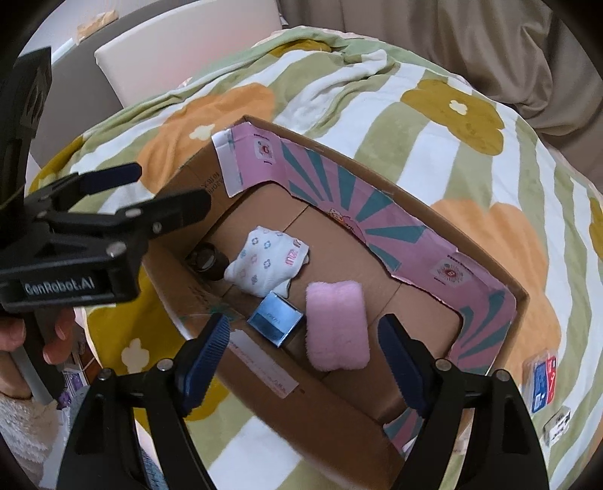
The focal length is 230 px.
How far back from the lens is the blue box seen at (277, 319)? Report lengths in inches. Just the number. 7.6
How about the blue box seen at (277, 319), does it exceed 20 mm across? Yes.
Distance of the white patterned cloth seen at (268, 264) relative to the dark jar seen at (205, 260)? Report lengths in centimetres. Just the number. 7.9
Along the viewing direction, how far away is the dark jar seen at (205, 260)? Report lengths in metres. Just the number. 0.235
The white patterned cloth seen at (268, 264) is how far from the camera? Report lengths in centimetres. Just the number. 20.6
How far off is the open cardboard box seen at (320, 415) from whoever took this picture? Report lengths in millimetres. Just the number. 133
